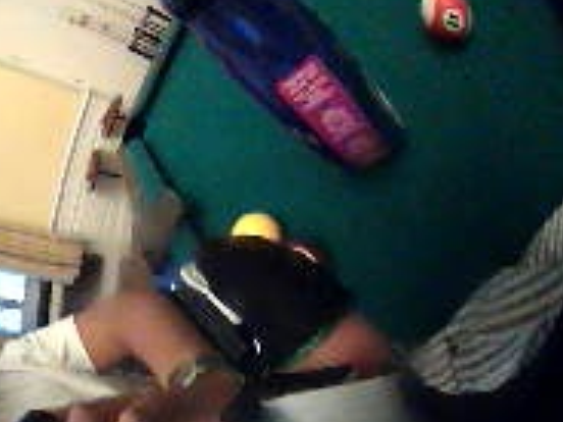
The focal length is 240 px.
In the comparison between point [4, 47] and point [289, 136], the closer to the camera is point [289, 136].
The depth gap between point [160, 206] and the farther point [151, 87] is 8.1 inches.
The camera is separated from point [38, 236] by 51.3 inches.
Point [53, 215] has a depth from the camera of 60.4 inches.
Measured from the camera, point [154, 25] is 67.0 inches away.
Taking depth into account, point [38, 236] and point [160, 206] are 78.9 inches apart.
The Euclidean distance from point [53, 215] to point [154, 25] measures 89.0 inches.
